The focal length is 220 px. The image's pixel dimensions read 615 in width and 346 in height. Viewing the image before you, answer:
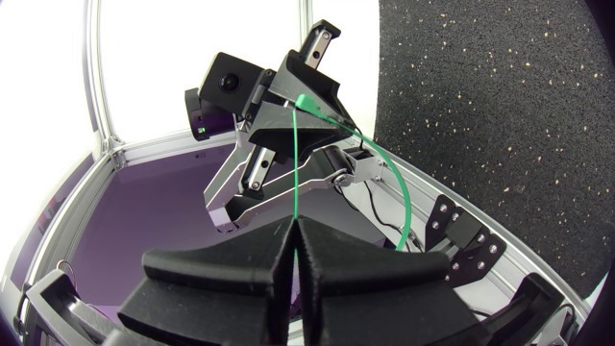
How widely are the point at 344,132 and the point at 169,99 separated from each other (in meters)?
0.719

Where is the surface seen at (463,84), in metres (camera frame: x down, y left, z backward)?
(-0.120, -0.254, -0.249)

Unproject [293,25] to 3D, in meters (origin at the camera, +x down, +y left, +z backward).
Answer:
(-0.485, 0.017, -0.667)

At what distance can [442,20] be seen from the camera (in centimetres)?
24.0

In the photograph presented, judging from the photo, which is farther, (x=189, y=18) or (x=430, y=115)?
(x=189, y=18)

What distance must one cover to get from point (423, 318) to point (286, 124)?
0.110 m

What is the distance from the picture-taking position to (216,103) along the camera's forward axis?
17.2cm

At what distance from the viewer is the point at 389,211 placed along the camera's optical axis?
19.64 inches

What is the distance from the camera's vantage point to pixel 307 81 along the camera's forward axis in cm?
15.4

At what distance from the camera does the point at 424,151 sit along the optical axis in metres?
0.362

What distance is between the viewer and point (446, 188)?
31.9 cm

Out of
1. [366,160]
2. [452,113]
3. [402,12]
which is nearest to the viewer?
[452,113]

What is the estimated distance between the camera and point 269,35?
0.656m

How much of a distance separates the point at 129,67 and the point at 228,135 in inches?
17.30

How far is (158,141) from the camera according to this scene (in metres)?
0.618

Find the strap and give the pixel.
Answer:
(296, 171)

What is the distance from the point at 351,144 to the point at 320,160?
0.160 m

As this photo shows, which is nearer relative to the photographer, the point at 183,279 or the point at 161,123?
the point at 183,279
